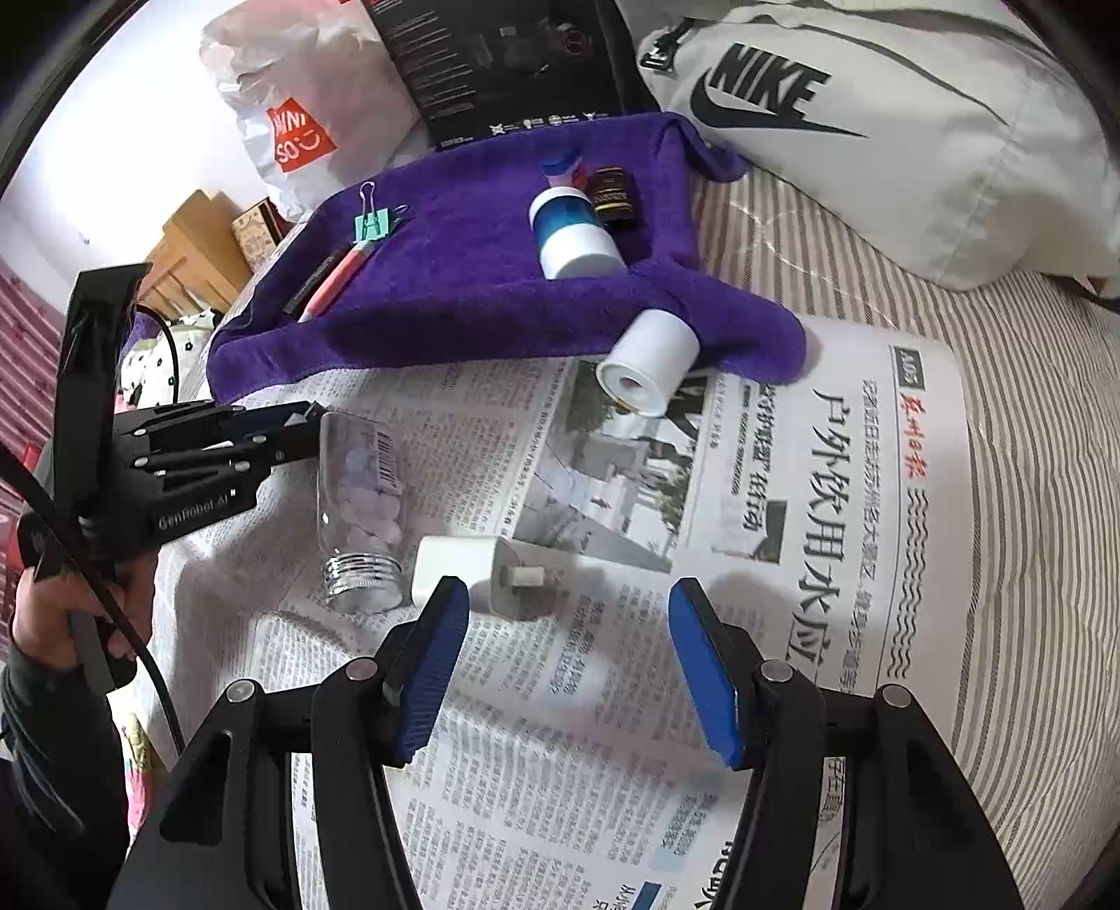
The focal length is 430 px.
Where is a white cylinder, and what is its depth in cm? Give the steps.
Location: (643, 371)
Edge pixels: (618, 342), (682, 380)
Size in pixels = sqrt((682 - 618)^2 + (380 - 342)^2) = 74 px
Actual size: about 2.7 cm
Distance from the camera = focal length * actual size / size in pixels = 430 * 2.7 / 74 = 15.7 cm
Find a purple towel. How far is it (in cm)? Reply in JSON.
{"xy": [421, 282], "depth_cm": 24.1}
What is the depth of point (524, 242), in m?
0.232
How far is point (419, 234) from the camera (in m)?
0.274
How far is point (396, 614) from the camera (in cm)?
15.6
